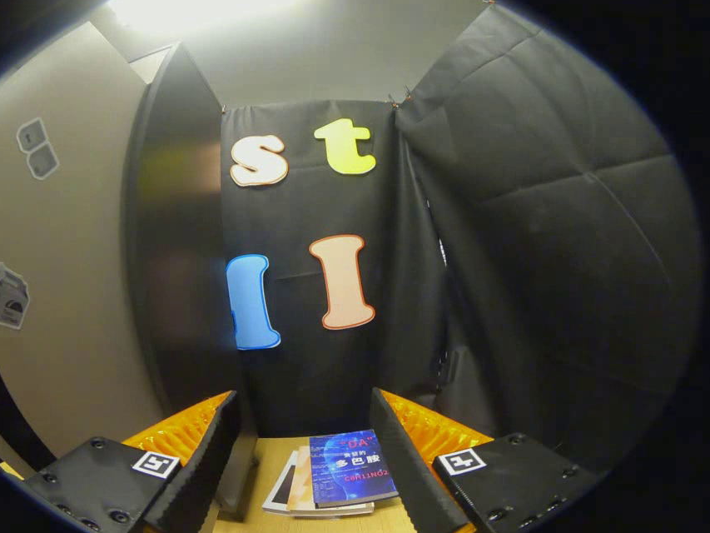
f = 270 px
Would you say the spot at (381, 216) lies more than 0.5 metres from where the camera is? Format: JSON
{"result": true}
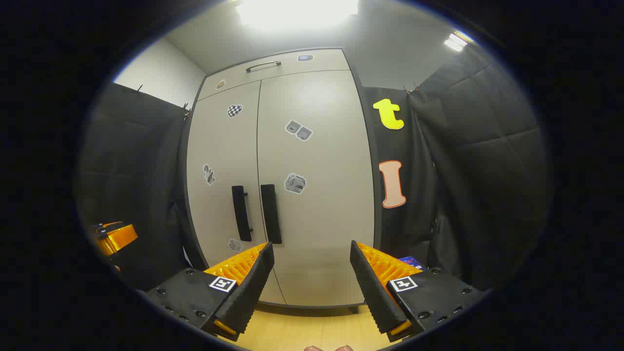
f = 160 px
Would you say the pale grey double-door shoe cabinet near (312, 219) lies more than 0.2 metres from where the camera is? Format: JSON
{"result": true}
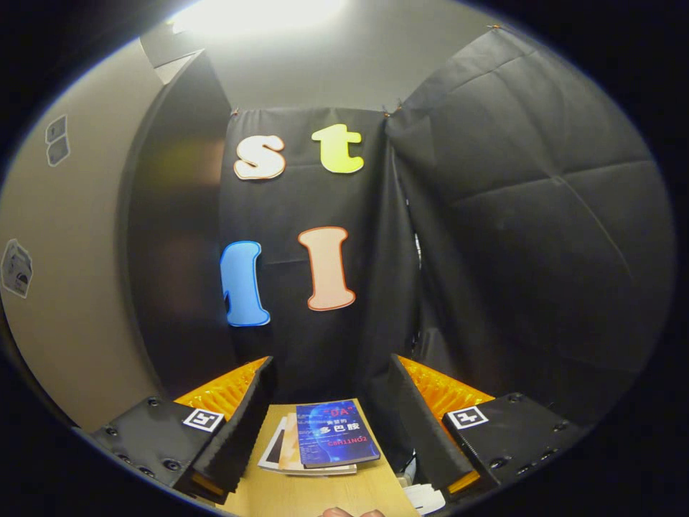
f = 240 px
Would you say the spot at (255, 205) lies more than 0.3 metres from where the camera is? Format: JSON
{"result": true}
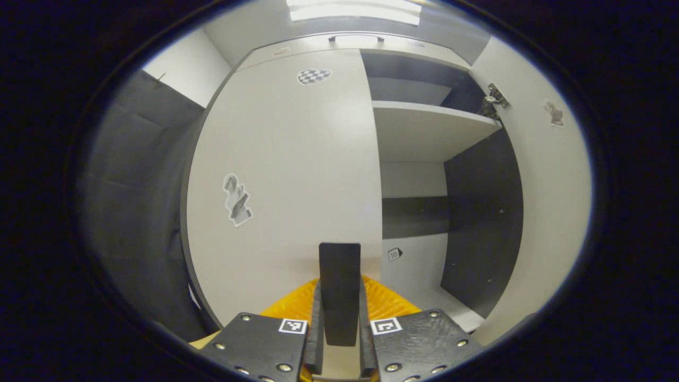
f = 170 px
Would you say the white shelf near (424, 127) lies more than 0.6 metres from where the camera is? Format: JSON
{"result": false}
